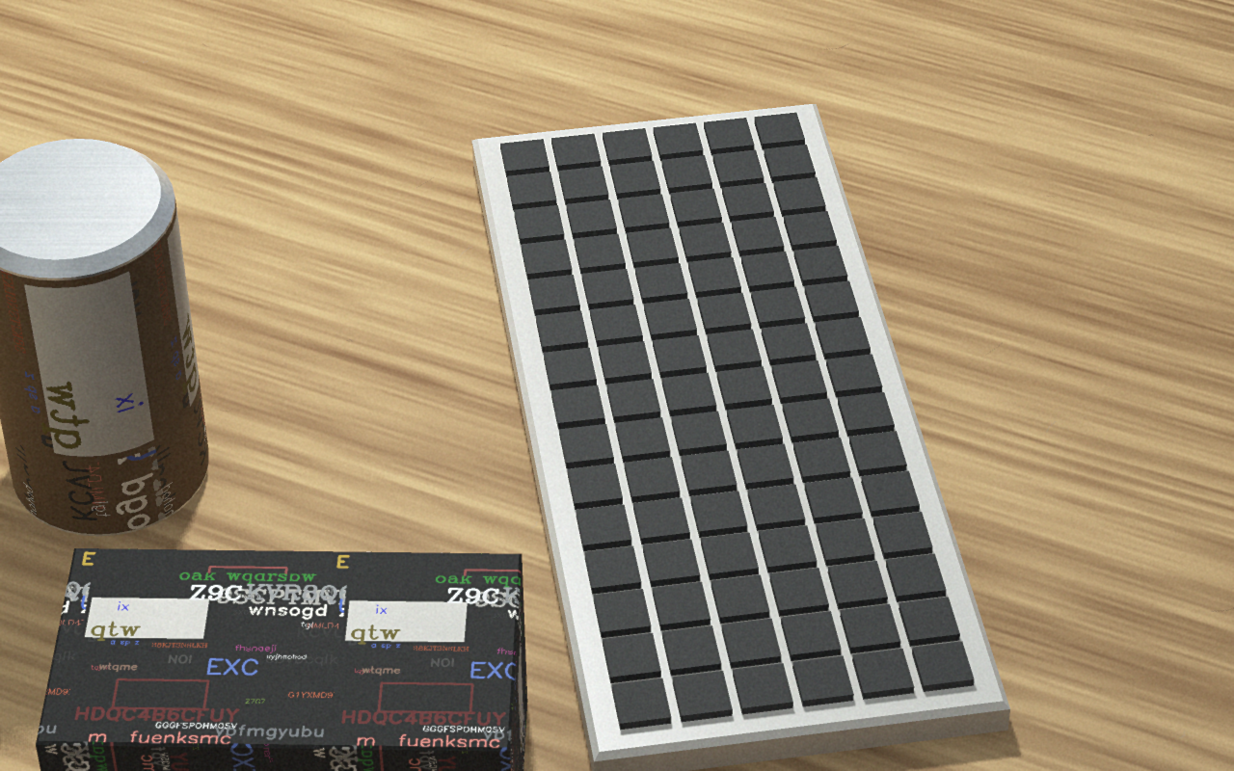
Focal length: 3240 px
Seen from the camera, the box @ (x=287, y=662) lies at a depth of 941 mm.
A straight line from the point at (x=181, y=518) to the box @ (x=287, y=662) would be 151 mm long.
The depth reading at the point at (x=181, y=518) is 1079 mm.
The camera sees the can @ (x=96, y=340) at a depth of 1009 mm.
